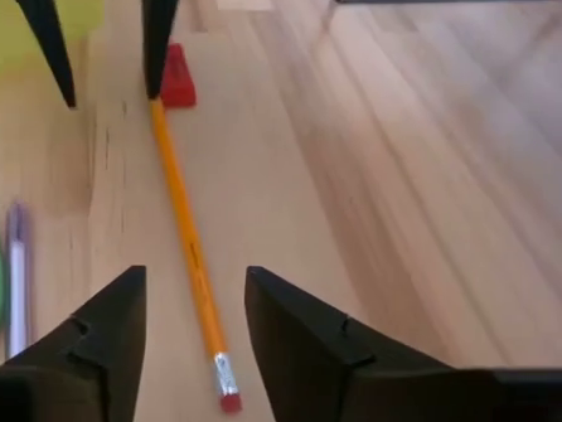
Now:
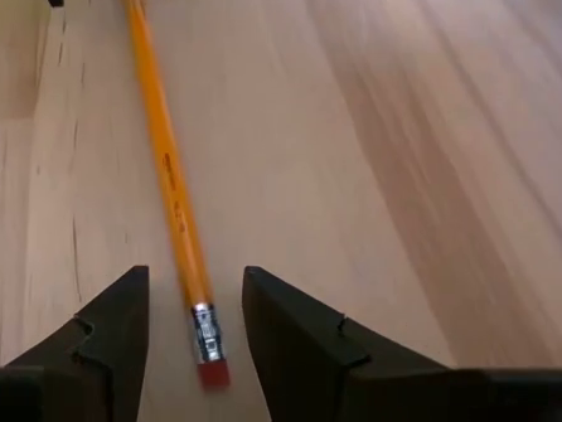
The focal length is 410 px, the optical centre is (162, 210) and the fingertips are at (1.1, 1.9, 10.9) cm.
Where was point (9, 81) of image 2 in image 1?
[70, 184]
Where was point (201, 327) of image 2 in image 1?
[221, 371]
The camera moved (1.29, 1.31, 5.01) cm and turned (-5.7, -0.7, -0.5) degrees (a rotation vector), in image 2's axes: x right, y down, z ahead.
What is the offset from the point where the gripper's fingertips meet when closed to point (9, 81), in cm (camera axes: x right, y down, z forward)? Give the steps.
In image 1: (70, 184)
Lens distortion: small
Without the rotation = (70, 184) rotated by (5.7, 0.7, 0.5) degrees = (75, 142)
Parallax in x = 75 - 9 = 66 px
Pixels from centre = 75 - 162 = -87 px
Depth = (focal length * move right - pixels from centre * move ahead) / parallax = (410 * 1.29 - (-87) * 5.01) / 66 = (528.9 - (-435.87)) / 66 = 964.77 / 66 = 14.6 cm
Right of the camera = (x - centre x) * depth / focal length = (9 - 162) * 14.6 / 410 = -5.4 cm
Down from the camera = (y - centre y) * depth / focal length = (81 - 210) * 14.6 / 410 = -4.6 cm
From the fingertips = (right, down, depth) - fingertips = (-5.4, -4.6, 14.6) - (1.1, 1.9, 10.9) = (-6.5, -6.5, 3.7) cm
Between the fingers? no
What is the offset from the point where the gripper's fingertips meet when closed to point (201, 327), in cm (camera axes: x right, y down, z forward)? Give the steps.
In image 1: (221, 371)
Lens distortion: small
Without the rotation = (221, 371) rotated by (5.7, 0.7, 0.5) degrees = (223, 326)
Parallax in x = 223 - 201 = 22 px
Pixels from centre = 223 - 162 = 61 px
Depth = (focal length * move right - pixels from centre * move ahead) / parallax = (410 * 1.29 - 61 * 5.01) / 22 = (528.9 - 305.61) / 22 = 223.29 / 22 = 10.1 cm
Right of the camera = (x - centre x) * depth / focal length = (201 - 162) * 10.1 / 410 = 1.0 cm
Down from the camera = (y - centre y) * depth / focal length = (327 - 210) * 10.1 / 410 = 2.9 cm
From the fingertips = (right, down, depth) - fingertips = (1.0, 2.9, 10.1) - (1.1, 1.9, 10.9) = (-0.1, 1.0, -0.8) cm
Between the fingers? yes
